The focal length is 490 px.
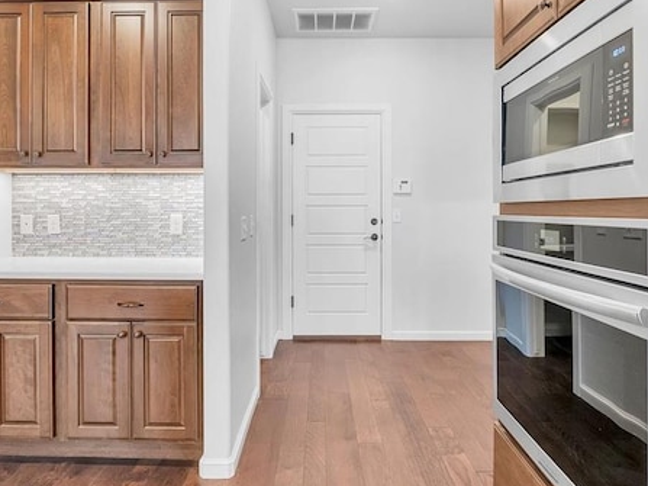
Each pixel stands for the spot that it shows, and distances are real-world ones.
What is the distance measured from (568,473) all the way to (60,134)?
2605mm

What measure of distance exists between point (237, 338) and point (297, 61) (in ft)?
9.12

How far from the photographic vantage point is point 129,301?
2250mm

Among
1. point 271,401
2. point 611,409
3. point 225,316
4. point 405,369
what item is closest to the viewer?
point 611,409

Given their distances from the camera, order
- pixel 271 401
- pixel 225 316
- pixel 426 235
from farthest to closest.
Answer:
1. pixel 426 235
2. pixel 271 401
3. pixel 225 316

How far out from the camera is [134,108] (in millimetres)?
2469

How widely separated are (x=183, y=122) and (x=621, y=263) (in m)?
2.05

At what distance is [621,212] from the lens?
41.4 inches

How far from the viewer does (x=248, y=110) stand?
2.73 metres

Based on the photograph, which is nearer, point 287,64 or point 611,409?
point 611,409

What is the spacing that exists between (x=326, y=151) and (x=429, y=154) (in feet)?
2.99

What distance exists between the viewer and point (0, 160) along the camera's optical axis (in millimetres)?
2548

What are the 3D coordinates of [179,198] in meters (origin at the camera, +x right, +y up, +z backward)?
(-0.84, 0.26, -2.85)

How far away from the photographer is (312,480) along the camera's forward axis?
2.18m

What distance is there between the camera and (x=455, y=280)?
440 centimetres

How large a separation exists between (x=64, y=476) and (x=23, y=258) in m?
1.23

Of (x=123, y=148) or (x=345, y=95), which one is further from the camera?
(x=345, y=95)

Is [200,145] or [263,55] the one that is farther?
[263,55]

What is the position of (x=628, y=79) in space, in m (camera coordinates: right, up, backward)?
(0.61, 0.33, -0.97)

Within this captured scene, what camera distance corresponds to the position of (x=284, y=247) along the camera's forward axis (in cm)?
434

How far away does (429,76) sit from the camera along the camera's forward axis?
4288 millimetres

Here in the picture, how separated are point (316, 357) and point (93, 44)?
265 cm

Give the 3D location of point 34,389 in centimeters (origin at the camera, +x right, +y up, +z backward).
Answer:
(-133, -67, -229)
